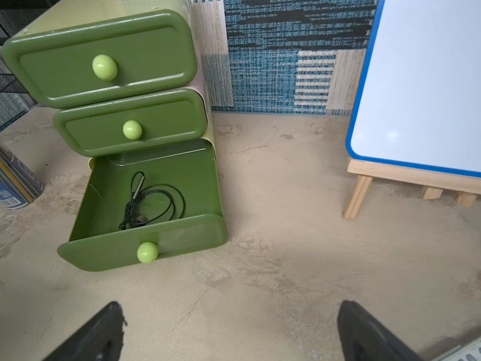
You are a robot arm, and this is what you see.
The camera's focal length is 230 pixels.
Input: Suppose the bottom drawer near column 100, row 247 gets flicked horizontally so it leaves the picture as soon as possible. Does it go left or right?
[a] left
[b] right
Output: a
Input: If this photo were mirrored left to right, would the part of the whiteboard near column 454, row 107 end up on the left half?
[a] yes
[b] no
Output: a
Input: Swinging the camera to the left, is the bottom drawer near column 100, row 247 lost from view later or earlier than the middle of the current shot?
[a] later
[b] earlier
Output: a
